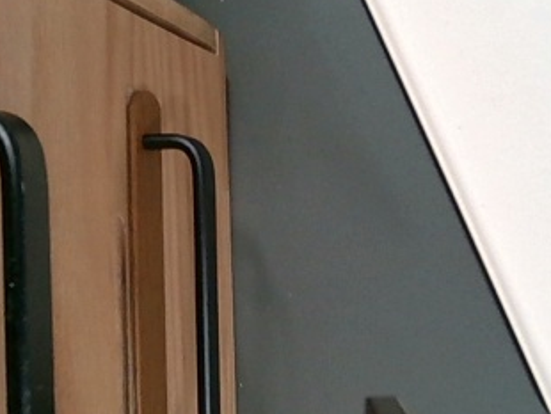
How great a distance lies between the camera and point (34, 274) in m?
0.172

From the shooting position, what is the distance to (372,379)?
17.03 inches

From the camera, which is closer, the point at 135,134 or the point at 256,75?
the point at 135,134

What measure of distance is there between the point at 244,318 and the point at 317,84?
0.521 ft

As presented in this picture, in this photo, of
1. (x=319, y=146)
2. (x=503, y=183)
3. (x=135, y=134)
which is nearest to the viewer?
(x=135, y=134)

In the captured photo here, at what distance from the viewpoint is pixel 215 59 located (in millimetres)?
434

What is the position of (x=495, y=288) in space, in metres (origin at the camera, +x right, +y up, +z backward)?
(0.125, -0.046, -0.411)

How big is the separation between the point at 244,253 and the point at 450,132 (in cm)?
14.9

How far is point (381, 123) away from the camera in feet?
1.395

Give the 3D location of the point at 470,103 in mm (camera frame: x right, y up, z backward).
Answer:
(112, 60, -409)

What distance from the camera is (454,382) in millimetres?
420

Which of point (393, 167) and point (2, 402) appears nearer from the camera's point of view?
point (2, 402)

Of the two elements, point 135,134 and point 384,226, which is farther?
point 384,226

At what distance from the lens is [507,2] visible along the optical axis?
402mm

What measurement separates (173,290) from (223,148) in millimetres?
124

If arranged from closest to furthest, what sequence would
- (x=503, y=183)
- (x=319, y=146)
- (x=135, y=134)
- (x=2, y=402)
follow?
(x=2, y=402), (x=135, y=134), (x=503, y=183), (x=319, y=146)

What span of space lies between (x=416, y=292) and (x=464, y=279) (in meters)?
0.028

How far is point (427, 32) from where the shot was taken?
1.357ft

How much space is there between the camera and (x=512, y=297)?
408 millimetres

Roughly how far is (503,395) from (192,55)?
0.265m

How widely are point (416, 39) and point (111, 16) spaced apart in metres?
0.197

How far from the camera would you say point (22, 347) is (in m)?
0.169

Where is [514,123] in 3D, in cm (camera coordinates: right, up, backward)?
(13.5, 4.8, -40.4)
